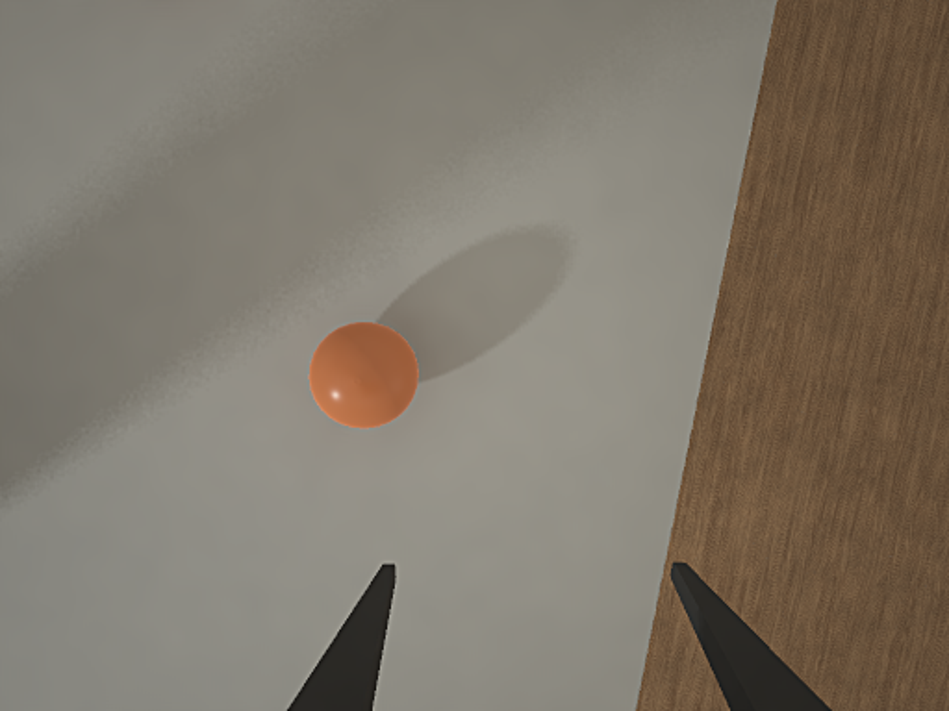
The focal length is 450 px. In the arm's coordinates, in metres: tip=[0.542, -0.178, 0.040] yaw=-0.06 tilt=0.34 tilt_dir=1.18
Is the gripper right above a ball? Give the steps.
Ball: at (364, 374)
Going straight down, the gripper lands at: (483, 458)
Gap right in the image: about -0.048 m
Gap up in the image: about 0.045 m
Image right, in the arm's axes = (cos(yaw), sin(yaw)) = (cos(-0.06), sin(-0.06)) = (0.998, -0.060)
Image up, in the arm's axes = (-sin(yaw), cos(yaw)) = (0.060, 0.998)
Move = gap right * image right + gap up * image up = -0.048 * (0.998, -0.060) + 0.045 * (0.060, 0.998) = (-0.045, 0.048) m
Goal = tip + move = (0.542, -0.178) + (-0.045, 0.048) = (0.497, -0.130) m
Distance to move = sqrt((-0.045)^2 + 0.048^2) = 0.066 m
Lined up (within 0.02 m)? 0.066 >= 0.02, so no
